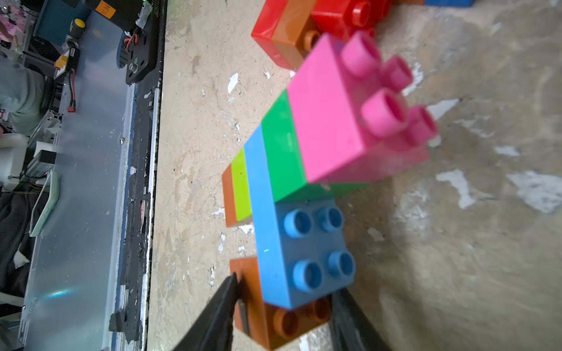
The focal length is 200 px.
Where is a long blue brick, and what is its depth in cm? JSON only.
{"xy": [305, 259], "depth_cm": 7.0}
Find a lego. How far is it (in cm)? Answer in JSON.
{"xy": [276, 325], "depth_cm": 7.3}
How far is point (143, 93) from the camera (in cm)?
28.1
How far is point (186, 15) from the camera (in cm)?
24.7
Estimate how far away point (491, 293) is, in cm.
7.5
